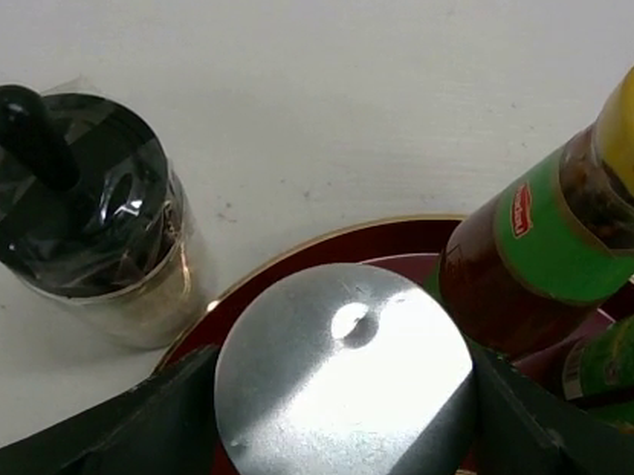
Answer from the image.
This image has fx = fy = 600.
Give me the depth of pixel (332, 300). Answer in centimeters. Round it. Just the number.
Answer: 13
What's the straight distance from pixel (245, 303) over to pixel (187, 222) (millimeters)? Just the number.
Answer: 60
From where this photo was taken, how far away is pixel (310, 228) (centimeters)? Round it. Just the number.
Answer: 30
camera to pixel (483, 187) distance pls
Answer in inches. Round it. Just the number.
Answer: 12
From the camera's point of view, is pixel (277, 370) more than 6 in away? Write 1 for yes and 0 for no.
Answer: 0
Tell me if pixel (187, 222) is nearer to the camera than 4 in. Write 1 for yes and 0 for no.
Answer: 0
